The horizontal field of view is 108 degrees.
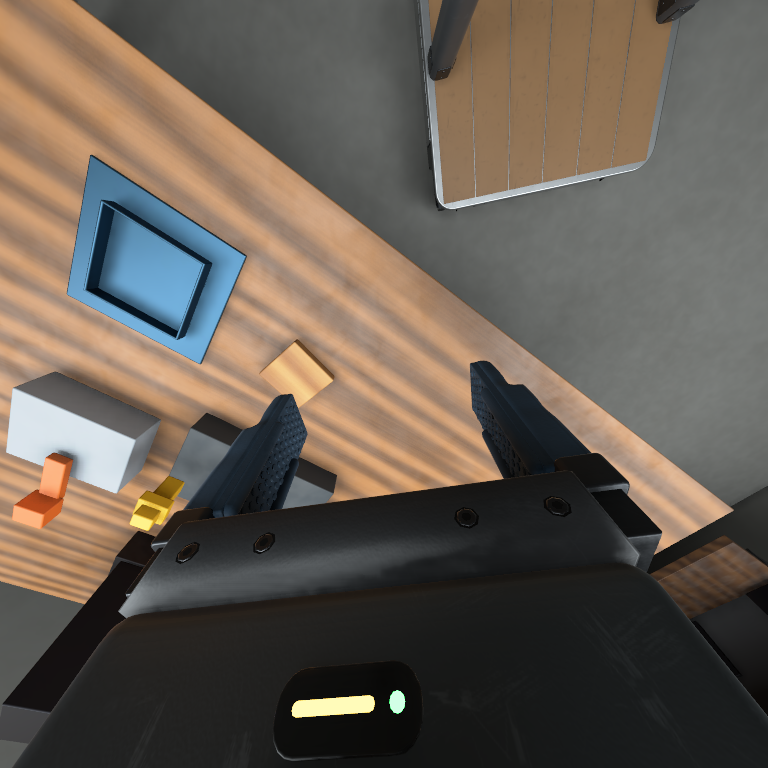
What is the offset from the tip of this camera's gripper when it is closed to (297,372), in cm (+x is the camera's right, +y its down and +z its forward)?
(-11.3, -2.4, 21.1)

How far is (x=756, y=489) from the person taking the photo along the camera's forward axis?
148.7cm

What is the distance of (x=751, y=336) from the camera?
1106 mm

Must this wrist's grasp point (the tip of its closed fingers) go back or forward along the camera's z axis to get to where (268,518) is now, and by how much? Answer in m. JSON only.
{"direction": "back", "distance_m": 0.088}

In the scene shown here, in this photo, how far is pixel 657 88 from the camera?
67.8 centimetres

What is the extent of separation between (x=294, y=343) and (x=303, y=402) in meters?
0.085

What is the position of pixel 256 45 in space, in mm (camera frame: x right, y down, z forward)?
(-338, -898, 740)

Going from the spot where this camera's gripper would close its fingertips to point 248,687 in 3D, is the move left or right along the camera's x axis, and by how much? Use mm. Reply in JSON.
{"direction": "left", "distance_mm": 19}

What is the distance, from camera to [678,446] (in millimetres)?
1353

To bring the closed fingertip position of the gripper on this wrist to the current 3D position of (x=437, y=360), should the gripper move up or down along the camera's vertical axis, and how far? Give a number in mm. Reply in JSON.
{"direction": "up", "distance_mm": 40}

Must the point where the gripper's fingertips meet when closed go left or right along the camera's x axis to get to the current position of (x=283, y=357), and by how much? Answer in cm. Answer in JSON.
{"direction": "left", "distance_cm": 12.7}

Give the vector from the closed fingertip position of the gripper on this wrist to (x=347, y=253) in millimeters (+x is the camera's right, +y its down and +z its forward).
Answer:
(-41, -156, 160)

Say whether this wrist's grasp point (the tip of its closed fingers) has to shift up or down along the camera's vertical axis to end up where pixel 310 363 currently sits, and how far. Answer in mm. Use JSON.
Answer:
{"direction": "up", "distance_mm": 35}

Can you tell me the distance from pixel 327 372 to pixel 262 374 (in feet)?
0.277

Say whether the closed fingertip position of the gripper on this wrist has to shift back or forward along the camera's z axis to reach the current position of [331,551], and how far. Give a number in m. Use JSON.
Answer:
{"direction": "back", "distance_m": 0.098}

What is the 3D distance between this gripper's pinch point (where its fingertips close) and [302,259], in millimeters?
240

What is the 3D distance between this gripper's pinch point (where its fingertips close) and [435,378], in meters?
0.242

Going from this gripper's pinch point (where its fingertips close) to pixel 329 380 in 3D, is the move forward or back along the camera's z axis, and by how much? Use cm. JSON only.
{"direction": "forward", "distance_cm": 21.6}

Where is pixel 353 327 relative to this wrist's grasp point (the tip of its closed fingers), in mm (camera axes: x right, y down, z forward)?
(-38, -80, 198)

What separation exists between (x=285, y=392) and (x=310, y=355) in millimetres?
65
